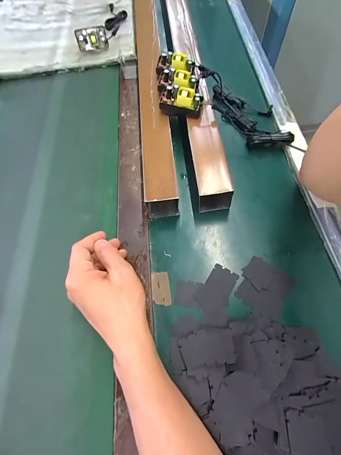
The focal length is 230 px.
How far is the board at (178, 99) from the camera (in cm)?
38.0
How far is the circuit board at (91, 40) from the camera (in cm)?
53.9
